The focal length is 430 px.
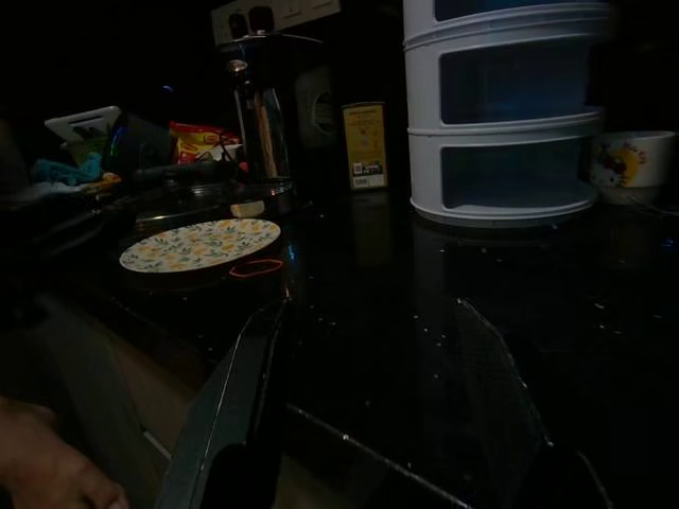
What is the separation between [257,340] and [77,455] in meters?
0.532

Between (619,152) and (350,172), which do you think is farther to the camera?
(350,172)

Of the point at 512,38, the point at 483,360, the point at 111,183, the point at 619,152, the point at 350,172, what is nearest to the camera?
the point at 483,360

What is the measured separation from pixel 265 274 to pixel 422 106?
267 millimetres

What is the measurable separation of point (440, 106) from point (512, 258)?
0.618 feet

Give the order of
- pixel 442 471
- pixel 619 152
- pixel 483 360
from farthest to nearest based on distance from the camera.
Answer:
pixel 619 152
pixel 442 471
pixel 483 360

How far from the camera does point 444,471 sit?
18.6 cm

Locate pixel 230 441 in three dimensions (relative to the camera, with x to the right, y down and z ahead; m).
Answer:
(-0.017, 0.030, 0.067)

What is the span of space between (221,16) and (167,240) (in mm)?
673

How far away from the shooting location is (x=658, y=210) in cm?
48.2

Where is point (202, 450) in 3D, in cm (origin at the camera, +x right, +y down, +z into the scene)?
(-2.1, 3.1, 6.6)

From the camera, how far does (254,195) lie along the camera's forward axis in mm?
644

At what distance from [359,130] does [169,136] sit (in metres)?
0.489

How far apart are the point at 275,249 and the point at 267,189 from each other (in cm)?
19.3

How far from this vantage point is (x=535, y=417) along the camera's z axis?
7.0cm

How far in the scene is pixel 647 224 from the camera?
452 millimetres

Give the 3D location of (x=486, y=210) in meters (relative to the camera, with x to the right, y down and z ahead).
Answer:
(0.170, -0.045, 0.497)

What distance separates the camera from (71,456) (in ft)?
1.573

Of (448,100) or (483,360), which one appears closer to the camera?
(483,360)

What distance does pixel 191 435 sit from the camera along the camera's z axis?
6.9cm

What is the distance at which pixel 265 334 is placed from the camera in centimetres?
9.0

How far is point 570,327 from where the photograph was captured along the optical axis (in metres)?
0.282
